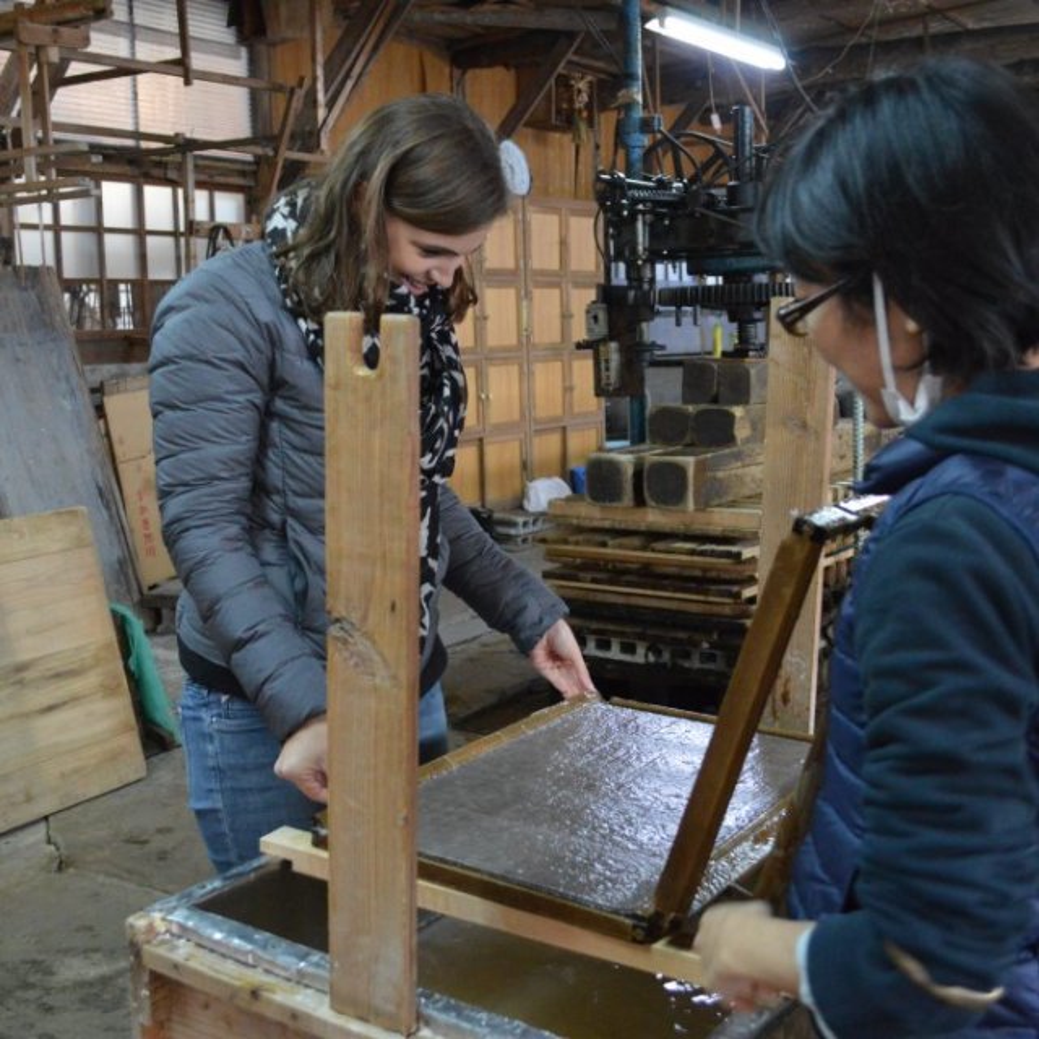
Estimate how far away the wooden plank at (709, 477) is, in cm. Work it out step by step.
Edge pixels: (641, 483), (763, 474)
Actual span ≈ 38.1 cm
Span in pixels = √((763 - 641)² + (483 - 474)²) = 122 px
Focal length ≈ 1250 px
Distance from the camera = focal length · actual span / span in pixels = 1250 · 38.1 / 122 = 390.4 cm
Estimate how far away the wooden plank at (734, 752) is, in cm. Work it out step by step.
Edge pixels: (806, 536), (662, 932)
Actual span ≈ 36.6 cm
Span in pixels = √((806 - 662)² + (932 - 536)²) = 421 px
Distance from the camera = focal length · actual span / span in pixels = 1250 · 36.6 / 421 = 108.7 cm
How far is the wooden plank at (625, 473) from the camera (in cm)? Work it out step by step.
Edge pixels: (586, 498), (656, 450)
Actual span ≈ 27.1 cm
Span in pixels = √((656 - 586)² + (498 - 450)²) = 85 px
Distance from the camera = focal length · actual span / span in pixels = 1250 · 27.1 / 85 = 398.5 cm
